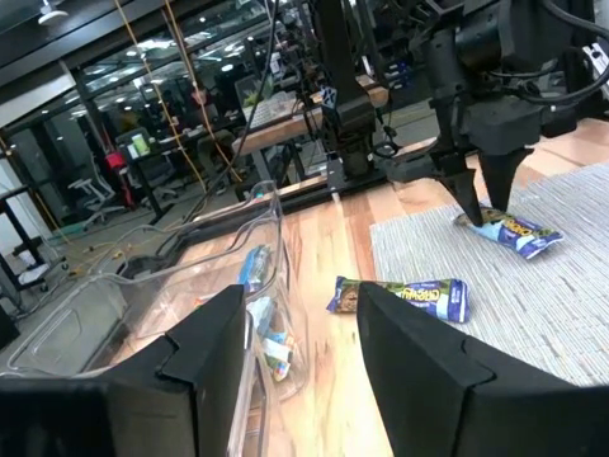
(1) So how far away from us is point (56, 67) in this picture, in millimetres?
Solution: 4238mm.
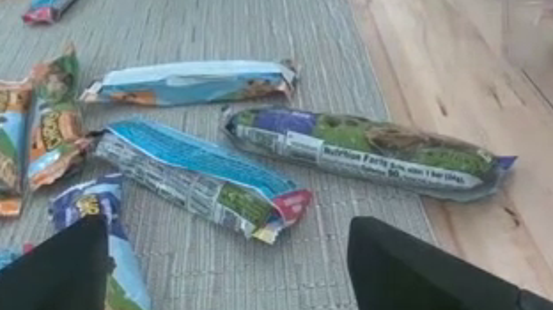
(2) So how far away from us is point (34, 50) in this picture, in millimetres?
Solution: 448mm.
